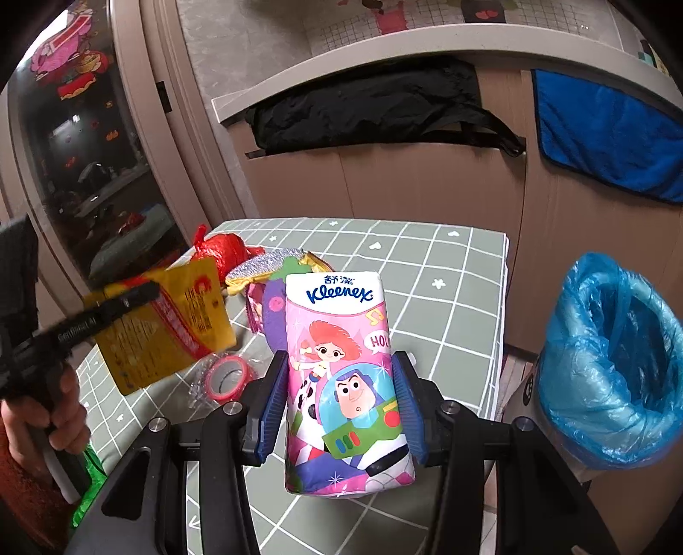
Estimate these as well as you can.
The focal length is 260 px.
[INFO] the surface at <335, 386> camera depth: 0.101 meters
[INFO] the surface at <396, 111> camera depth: 0.421 meters
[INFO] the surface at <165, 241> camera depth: 1.117 meters
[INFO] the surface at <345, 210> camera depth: 0.718 meters
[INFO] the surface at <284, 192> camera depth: 0.834 meters
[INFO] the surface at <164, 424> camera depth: 0.061 meters
